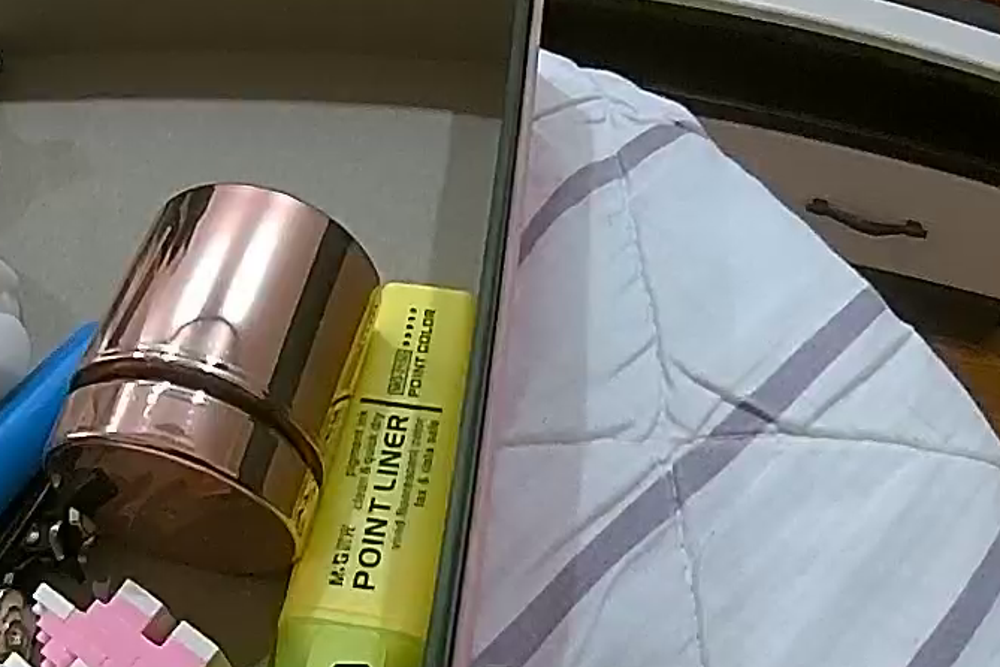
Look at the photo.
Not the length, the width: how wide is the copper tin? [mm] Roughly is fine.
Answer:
39 mm.
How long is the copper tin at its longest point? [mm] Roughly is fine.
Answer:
64 mm.
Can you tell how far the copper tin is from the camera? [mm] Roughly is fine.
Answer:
134 mm.
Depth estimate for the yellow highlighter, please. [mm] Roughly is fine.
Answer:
147 mm.
